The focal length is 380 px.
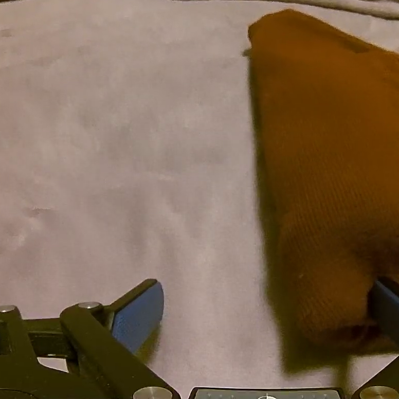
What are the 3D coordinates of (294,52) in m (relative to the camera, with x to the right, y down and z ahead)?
(0.066, -0.106, 0.259)

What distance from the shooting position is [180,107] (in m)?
0.28

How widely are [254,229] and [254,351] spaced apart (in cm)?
7.0

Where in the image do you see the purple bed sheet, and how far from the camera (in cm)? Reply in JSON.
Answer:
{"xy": [59, 139], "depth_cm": 25.7}

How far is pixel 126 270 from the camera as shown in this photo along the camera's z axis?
0.20 m

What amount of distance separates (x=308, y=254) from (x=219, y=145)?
12.4cm

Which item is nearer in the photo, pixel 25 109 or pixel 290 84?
pixel 290 84

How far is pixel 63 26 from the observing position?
35.8cm

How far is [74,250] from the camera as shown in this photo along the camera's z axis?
0.667 feet

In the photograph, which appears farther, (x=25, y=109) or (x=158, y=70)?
(x=158, y=70)

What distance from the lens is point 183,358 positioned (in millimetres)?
167

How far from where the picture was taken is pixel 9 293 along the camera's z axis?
0.609 feet

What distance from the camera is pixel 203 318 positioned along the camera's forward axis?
0.592 ft

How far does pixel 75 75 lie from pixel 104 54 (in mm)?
37

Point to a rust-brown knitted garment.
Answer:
(373, 159)

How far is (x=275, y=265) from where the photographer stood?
198 millimetres

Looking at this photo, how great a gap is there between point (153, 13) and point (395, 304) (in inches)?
14.60

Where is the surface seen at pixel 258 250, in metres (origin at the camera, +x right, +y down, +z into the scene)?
(0.031, 0.027, 0.204)

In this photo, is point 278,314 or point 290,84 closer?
point 278,314
